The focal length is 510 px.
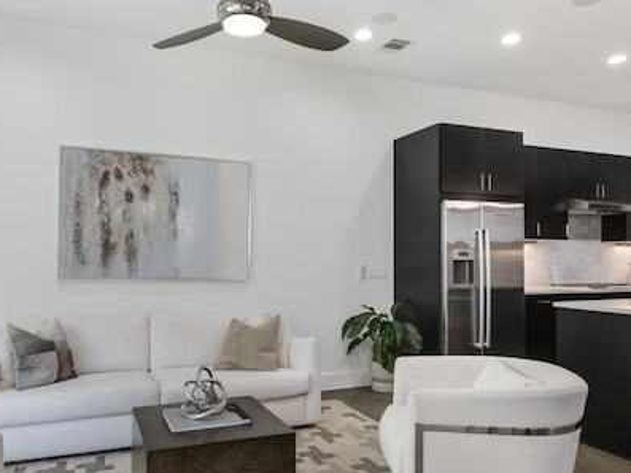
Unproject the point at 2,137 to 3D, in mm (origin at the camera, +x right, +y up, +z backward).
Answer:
(-2443, 769, -3906)

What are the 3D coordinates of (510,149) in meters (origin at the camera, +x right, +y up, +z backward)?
(1.86, 0.82, -5.12)

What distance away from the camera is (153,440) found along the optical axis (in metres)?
2.34

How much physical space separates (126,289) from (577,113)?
5.60 metres

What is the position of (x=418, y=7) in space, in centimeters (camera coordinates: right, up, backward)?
(74, 167, -393)

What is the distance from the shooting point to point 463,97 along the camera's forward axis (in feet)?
19.1

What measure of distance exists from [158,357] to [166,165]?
5.36ft

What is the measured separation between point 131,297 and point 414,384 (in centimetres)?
257

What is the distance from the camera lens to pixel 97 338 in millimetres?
3737

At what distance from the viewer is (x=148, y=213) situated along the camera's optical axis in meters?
4.30

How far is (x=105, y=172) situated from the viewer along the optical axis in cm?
418

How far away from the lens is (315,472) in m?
3.00

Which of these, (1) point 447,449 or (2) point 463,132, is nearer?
(1) point 447,449

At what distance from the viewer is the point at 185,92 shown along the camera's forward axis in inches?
178

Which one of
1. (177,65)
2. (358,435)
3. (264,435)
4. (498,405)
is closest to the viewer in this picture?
(498,405)

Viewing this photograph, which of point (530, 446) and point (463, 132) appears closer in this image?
point (530, 446)

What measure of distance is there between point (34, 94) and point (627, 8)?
452 cm

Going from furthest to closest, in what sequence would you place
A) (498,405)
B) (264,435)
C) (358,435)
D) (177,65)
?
(177,65), (358,435), (264,435), (498,405)

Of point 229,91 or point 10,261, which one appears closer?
point 10,261

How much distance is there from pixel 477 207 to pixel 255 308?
2261 millimetres

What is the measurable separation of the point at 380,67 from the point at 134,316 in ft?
10.8

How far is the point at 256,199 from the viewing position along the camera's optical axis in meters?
4.75

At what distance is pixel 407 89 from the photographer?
18.1 ft
